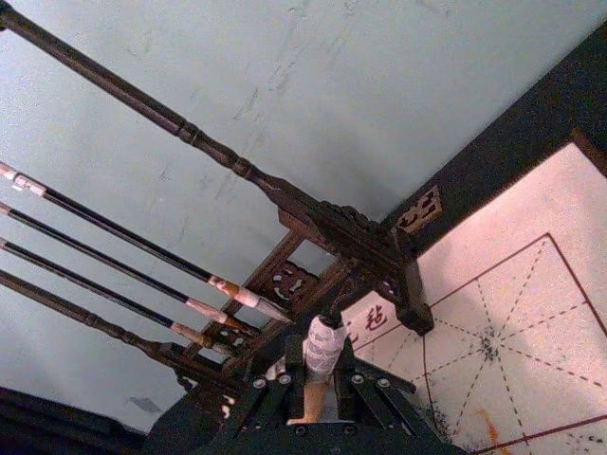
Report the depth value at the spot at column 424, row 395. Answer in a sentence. The spot at column 424, row 395 has a depth from the camera of 9in.
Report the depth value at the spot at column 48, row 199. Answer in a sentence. The spot at column 48, row 199 has a depth from the camera of 10in.
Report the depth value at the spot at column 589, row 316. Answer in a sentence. The spot at column 589, row 316 has a depth from the camera of 7in.
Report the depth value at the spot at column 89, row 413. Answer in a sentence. The spot at column 89, row 413 has a depth from the camera of 33in.
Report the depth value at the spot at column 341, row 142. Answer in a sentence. The spot at column 341, row 142 has a depth from the camera of 14in.
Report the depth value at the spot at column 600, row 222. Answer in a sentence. The spot at column 600, row 222 has a depth from the camera of 7in.
